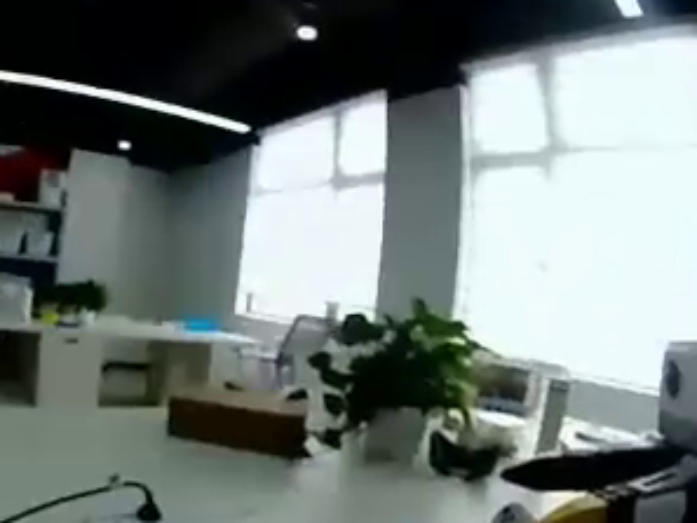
Tell me: pixel (339, 266) or pixel (479, 41), which is nearer the camera?
Answer: pixel (479, 41)
Tell me how far into the scene pixel (219, 446) sits, measured from the camera. I need it in feet. No need to be exact.
Answer: The depth is 3 ft.
quick check: pixel (212, 233) or pixel (167, 87) closer to cam?
Answer: Pixel (167, 87), it seems.
What is the depth value of pixel (327, 146) (feet)? No need to be exact.
Answer: It's 15 ft away.
Range to pixel (226, 451) (feet)? No need to be exact.
Answer: About 3 ft.
